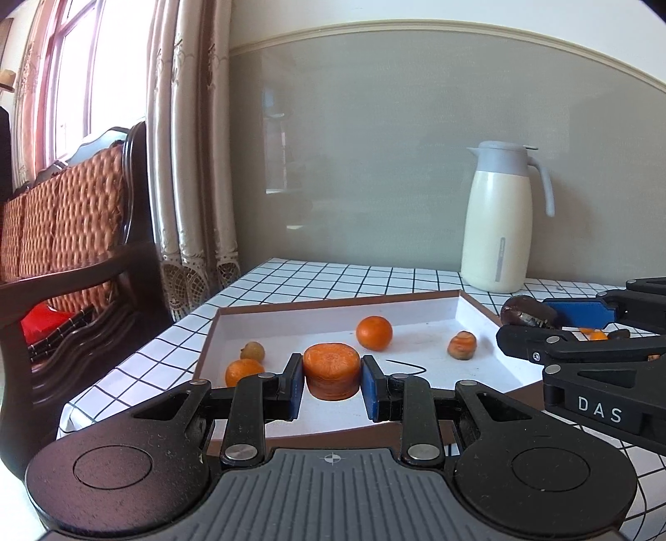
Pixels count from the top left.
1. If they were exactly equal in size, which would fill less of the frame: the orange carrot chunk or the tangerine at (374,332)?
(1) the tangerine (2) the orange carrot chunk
(1) the tangerine
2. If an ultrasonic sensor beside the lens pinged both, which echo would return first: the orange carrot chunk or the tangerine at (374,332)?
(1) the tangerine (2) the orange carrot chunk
(2) the orange carrot chunk
